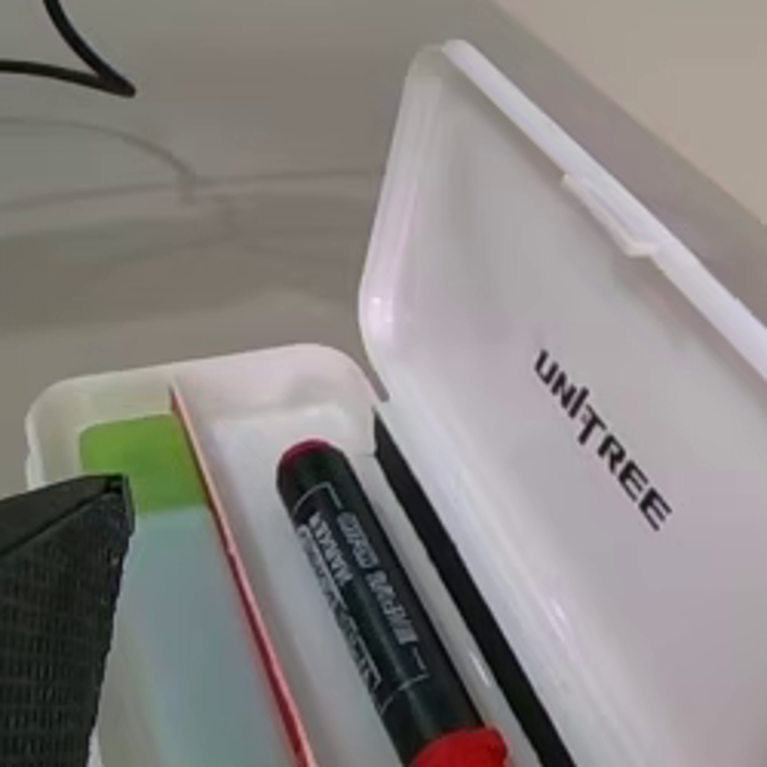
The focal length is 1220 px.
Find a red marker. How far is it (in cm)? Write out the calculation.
Pixel: (449, 750)
Edges: (372, 700), (449, 661)
Apparent size = sqrt((449 - 372)^2 + (700 - 661)^2) = 86 px
True size: about 1.7 cm
Depth = focal length * true size / apparent size = 1220 * 1.7 / 86 = 24.1 cm
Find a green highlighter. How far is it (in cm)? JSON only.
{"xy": [191, 725], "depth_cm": 23.6}
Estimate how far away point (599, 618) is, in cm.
24.9
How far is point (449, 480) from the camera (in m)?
0.298
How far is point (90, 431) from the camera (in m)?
0.312
